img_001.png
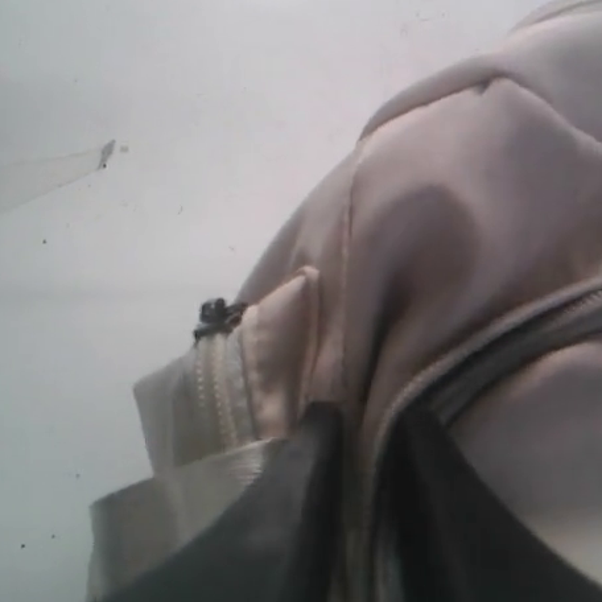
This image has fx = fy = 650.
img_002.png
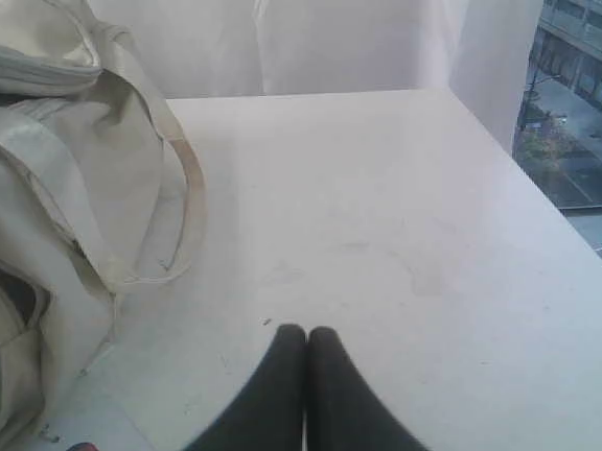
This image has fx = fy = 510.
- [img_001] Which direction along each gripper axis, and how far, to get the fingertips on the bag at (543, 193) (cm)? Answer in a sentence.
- Head 3.7 cm right, 4.2 cm up and 3.2 cm forward.
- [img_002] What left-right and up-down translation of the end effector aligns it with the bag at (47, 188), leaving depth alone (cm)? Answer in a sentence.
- I'd say 12.5 cm left and 0.1 cm up.
